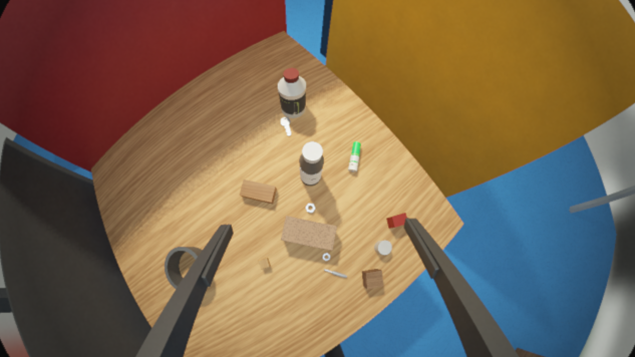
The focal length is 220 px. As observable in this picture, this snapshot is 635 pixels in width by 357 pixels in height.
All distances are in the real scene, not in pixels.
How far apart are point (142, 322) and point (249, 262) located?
1.257 feet

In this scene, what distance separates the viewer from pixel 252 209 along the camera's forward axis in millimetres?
433

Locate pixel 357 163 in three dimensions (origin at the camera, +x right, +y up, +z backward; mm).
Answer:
(83, 30, -456)

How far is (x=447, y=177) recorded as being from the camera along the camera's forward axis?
0.711 meters

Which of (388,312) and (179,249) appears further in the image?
(388,312)

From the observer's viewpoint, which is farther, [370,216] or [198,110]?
[198,110]

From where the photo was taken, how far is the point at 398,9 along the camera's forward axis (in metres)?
0.443

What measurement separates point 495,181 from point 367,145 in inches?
61.81

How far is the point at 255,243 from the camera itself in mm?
414

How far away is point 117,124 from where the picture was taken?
1.388 ft

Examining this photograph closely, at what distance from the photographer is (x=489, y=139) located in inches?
18.44

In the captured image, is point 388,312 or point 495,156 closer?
point 495,156

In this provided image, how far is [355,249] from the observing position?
0.422m

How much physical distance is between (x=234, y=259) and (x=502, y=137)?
0.693 meters

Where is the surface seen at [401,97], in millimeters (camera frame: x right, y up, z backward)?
(283, 272, -677)

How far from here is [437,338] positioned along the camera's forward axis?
3.405 ft

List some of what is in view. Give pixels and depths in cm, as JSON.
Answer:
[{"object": "box", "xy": [309, 233], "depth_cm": 38.2}, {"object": "plug", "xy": [336, 273], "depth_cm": 40.0}, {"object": "bottle", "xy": [311, 163], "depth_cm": 34.4}, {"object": "block", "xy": [264, 263], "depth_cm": 38.8}, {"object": "cylinder", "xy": [383, 247], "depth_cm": 40.0}, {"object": "cube", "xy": [372, 279], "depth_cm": 37.6}]

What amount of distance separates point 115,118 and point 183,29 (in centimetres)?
29.5
